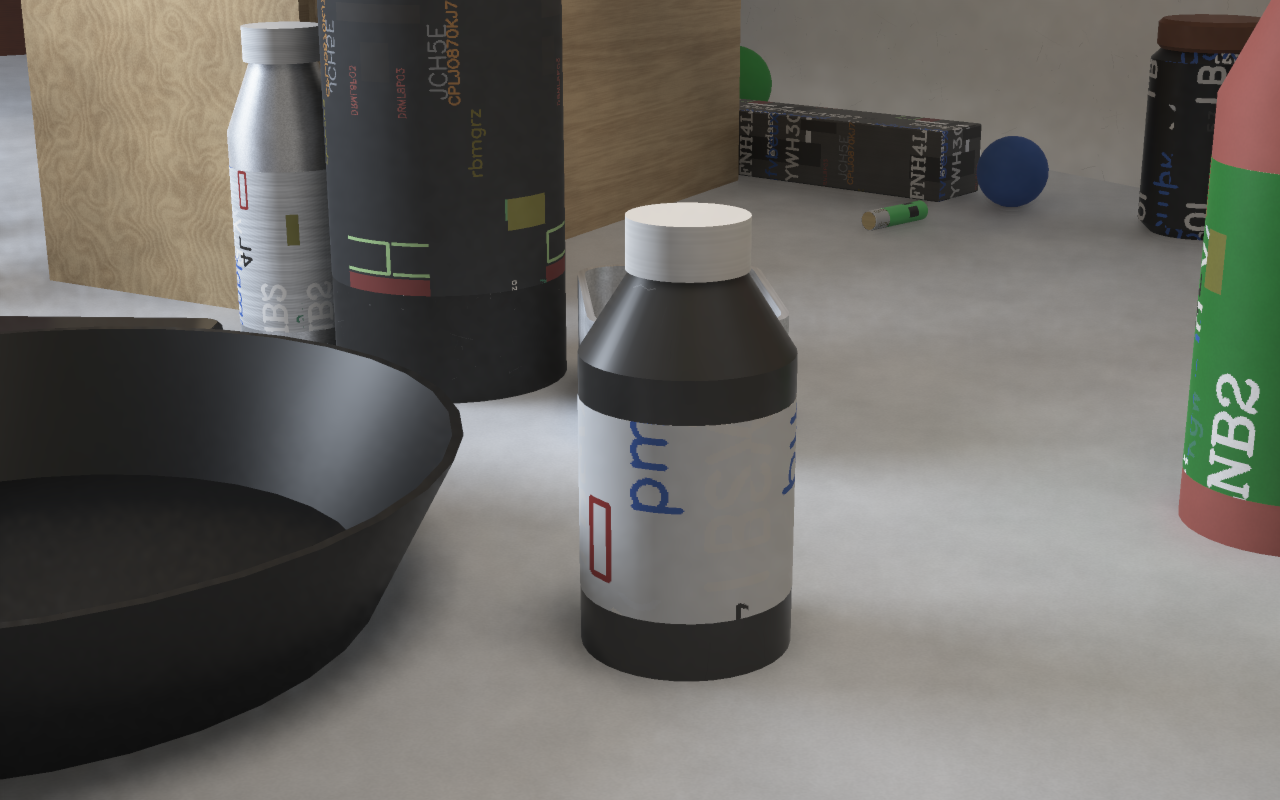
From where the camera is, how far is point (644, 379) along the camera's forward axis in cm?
40.0

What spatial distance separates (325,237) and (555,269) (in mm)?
92

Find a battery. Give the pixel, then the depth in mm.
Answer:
[894, 215], 934 mm

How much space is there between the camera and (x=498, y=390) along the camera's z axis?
639mm

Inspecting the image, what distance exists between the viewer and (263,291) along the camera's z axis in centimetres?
67.1

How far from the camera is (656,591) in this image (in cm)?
41.5

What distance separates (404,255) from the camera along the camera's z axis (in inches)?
24.44

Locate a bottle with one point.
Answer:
[281,185]

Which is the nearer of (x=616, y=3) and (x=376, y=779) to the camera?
(x=376, y=779)

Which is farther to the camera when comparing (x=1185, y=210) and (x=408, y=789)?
(x=1185, y=210)

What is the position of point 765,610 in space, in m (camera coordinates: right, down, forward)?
(0.030, 0.051, 0.423)

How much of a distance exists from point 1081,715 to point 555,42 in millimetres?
329

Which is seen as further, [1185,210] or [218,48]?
[1185,210]

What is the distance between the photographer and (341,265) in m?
0.64

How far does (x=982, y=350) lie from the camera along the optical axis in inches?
27.68

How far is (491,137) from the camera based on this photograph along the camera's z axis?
612 mm

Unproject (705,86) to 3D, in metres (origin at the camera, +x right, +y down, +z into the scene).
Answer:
(0.038, -0.182, 1.021)

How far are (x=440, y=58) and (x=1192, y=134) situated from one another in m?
0.45

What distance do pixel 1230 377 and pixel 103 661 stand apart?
0.31 meters
